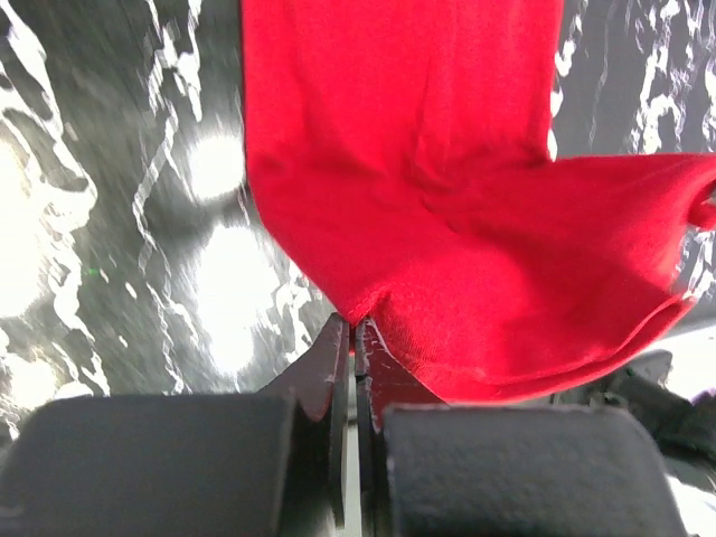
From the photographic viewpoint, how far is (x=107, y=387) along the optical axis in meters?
0.243

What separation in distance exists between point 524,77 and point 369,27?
12.4 centimetres

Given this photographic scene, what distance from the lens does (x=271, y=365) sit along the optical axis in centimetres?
28.4

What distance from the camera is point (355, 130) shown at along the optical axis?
0.259m

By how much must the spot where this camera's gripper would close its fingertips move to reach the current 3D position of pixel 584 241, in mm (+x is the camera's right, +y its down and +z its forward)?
(113, -35, 65)

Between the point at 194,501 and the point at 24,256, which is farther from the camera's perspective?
the point at 24,256

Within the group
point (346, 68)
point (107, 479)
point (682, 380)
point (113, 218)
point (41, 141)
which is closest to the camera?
point (107, 479)

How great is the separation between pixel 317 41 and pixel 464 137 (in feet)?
0.383

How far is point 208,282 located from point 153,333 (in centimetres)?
4.2

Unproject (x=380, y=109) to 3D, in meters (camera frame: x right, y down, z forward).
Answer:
(0.013, -0.100, 0.265)

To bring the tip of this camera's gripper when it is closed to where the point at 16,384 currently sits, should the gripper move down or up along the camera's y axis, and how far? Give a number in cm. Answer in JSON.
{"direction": "down", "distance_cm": 3.8}

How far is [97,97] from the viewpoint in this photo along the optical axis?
0.206 metres

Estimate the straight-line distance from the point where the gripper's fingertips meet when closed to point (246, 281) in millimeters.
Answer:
132

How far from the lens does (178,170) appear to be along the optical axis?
0.230 meters

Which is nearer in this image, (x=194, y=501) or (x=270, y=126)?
(x=194, y=501)

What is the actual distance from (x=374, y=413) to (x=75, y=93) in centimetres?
21.5

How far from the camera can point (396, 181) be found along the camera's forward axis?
27.8 centimetres

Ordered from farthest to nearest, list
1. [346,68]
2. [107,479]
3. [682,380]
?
[682,380] → [346,68] → [107,479]

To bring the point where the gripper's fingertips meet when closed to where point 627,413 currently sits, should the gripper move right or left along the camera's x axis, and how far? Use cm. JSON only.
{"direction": "right", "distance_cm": 2.3}

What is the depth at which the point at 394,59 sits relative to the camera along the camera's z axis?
261mm

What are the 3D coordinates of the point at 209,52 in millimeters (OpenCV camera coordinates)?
(-77, -113, 222)

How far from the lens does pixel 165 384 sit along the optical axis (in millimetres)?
257

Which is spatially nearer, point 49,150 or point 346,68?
point 49,150

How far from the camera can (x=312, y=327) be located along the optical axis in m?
0.291

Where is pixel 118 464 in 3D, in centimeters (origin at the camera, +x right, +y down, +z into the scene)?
(-1.7, 1.4, 3.1)

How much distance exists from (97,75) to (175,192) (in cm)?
6.3

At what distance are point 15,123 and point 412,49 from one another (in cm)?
21.1
